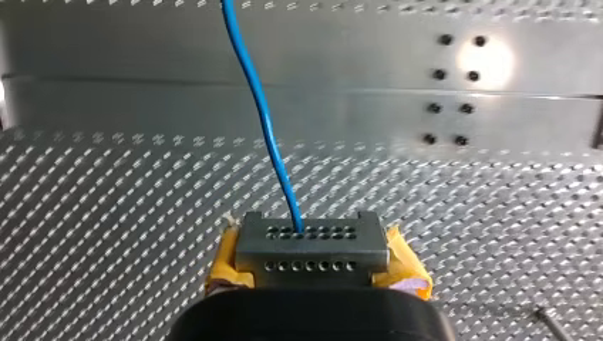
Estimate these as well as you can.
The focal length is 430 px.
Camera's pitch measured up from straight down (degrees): 18
